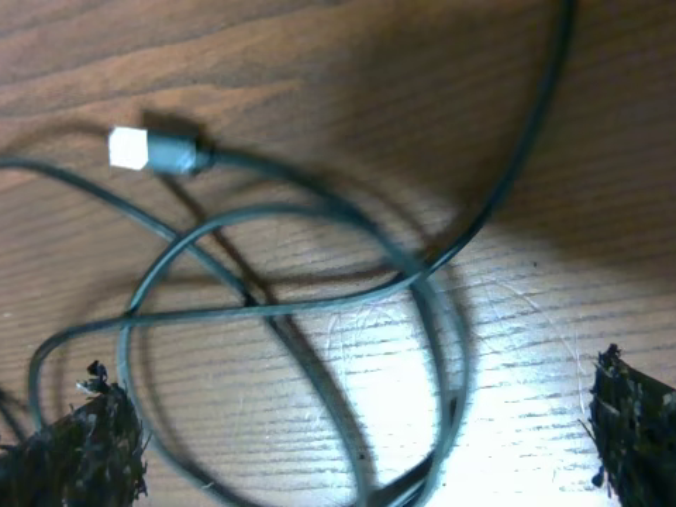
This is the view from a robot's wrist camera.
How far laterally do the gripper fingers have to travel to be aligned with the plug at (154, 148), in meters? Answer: From here, 0.070 m left.
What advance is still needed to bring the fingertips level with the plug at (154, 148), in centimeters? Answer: Roughly 8.7 cm.
